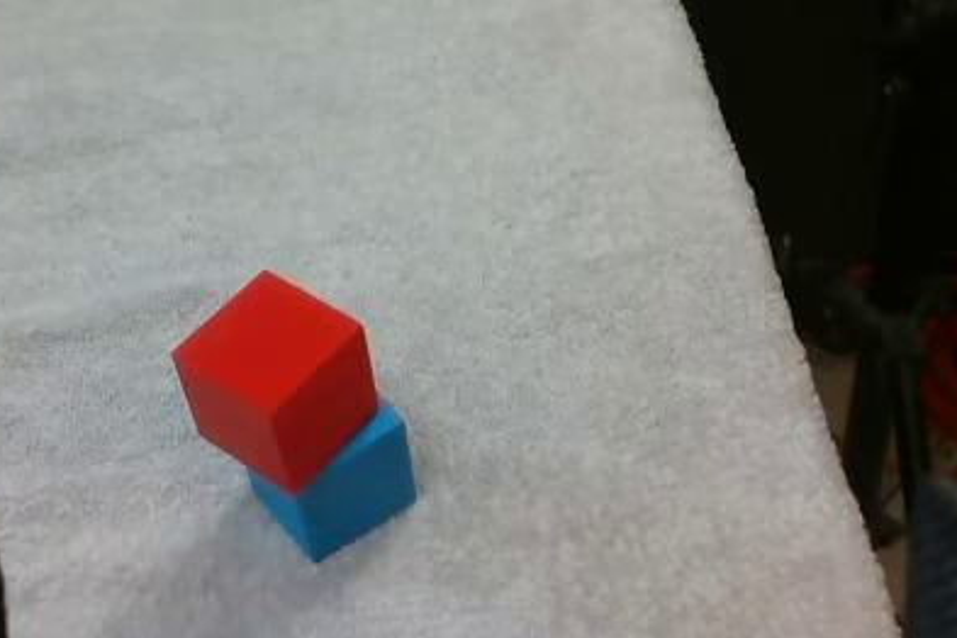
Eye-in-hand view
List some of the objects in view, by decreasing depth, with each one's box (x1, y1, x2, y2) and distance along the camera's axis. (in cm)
1. blue cube: [251, 402, 416, 563]; 43.0 cm
2. red cube: [173, 270, 377, 494]; 39.6 cm

